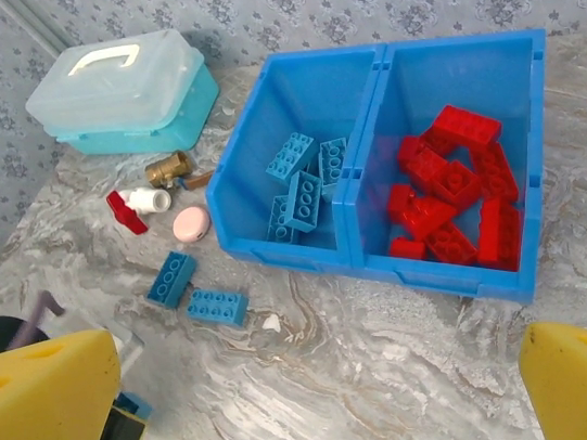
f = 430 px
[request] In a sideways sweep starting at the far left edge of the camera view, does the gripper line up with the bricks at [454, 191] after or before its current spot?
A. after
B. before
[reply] A
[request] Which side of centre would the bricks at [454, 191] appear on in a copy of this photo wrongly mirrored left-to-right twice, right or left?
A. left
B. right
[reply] B
